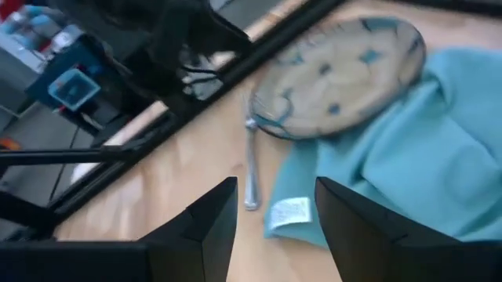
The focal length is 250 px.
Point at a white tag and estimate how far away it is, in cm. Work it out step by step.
Position in the image: (288, 209)
Edge pixels: (287, 199), (291, 223)
Size in the image = √((291 - 287)² + (223 - 199)²) = 24 px
Physical size ≈ 2.2 cm
Depth = focal length · physical size / size in the image = 250 · 2.2 / 24 = 22.9 cm
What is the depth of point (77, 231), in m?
0.457
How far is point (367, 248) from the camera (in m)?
0.068
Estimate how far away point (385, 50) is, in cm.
31.9
